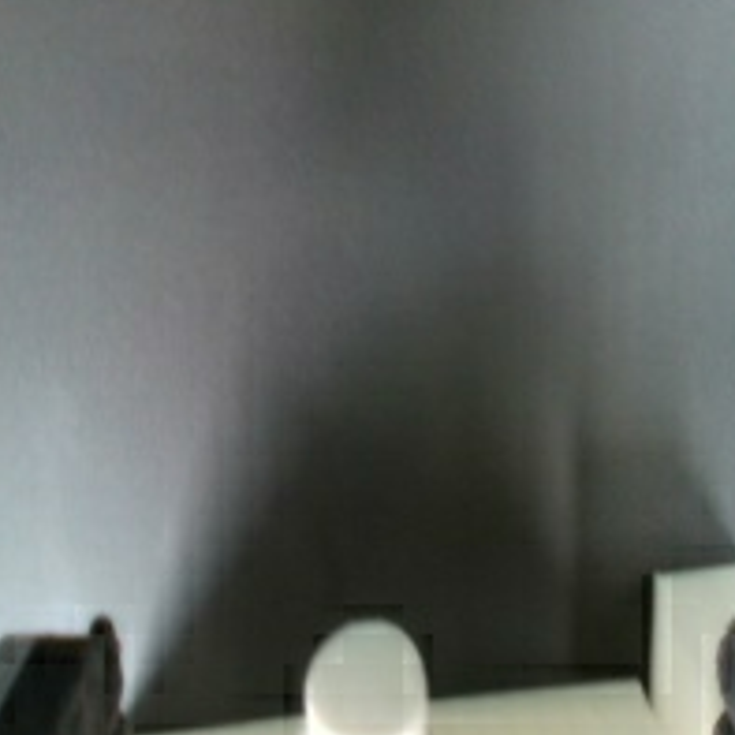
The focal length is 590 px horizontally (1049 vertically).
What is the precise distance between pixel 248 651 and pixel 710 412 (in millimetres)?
103

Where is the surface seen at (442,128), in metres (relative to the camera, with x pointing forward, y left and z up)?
(0.111, -0.014, 0.026)

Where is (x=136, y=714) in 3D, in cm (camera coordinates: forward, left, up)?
(13.5, 5.2, -4.4)

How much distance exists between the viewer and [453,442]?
12.3 cm

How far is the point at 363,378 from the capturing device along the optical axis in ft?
0.40

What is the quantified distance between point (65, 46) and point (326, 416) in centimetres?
6.2

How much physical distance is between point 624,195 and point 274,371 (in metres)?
0.07

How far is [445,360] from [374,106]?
0.03 m

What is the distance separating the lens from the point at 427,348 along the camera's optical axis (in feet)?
0.39

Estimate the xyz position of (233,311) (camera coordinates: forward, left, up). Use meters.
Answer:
(0.118, 0.027, 0.006)

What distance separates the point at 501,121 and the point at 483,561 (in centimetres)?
5.3

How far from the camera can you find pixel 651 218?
0.375 ft

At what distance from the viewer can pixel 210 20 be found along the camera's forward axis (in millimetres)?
108

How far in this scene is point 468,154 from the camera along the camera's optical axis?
112mm

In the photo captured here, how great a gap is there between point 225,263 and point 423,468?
0.153ft

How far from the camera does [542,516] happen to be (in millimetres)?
126

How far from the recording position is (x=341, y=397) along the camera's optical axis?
12.1 cm

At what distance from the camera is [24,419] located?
0.401 ft
